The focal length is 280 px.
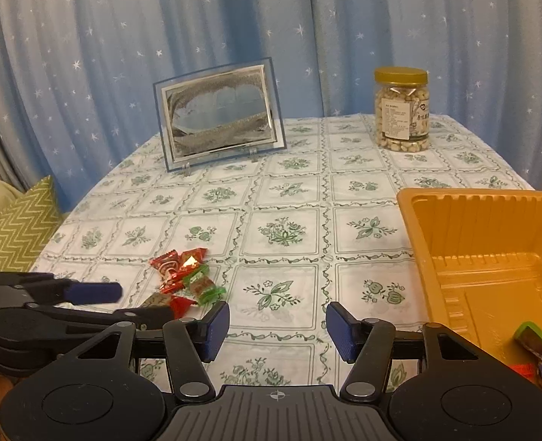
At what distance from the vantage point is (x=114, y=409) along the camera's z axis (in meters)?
0.043

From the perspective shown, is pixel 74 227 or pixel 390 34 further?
pixel 390 34

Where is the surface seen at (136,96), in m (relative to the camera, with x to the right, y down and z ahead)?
(-0.398, -0.372, 0.719)

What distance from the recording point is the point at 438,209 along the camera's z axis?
226mm

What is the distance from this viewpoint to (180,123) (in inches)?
18.42

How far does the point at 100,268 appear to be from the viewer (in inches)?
12.59

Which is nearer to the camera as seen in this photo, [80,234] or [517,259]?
[517,259]

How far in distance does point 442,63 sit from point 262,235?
0.627 m

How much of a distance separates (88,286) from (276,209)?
0.765ft

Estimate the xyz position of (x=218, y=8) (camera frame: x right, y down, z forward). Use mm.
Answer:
(-133, -541, 566)

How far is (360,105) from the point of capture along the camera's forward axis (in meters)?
0.678

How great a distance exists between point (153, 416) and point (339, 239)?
26.7cm

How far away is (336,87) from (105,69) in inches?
26.56

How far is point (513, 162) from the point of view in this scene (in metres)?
0.625

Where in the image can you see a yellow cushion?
[16,224]

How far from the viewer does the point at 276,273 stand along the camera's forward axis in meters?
0.269

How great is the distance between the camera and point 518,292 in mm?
186

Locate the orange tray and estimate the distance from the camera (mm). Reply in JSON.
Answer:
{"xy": [505, 243], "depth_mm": 219}
